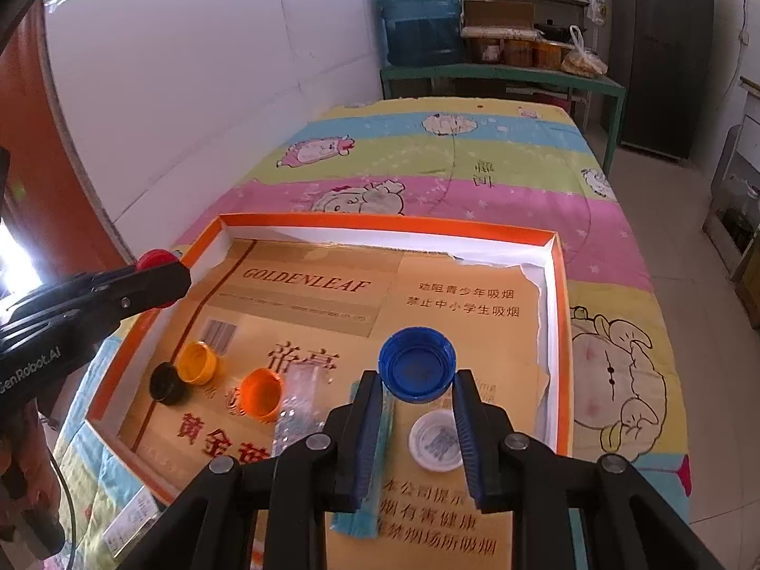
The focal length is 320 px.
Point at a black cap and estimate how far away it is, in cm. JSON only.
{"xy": [167, 383], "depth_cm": 16.8}
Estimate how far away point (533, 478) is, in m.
0.063
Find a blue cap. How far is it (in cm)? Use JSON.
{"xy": [417, 368], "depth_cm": 12.4}
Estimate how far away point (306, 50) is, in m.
0.493
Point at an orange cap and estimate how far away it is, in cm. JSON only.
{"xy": [260, 393], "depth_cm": 16.8}
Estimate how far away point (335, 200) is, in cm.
31.3
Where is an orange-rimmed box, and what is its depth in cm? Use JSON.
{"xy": [559, 297], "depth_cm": 17.8}
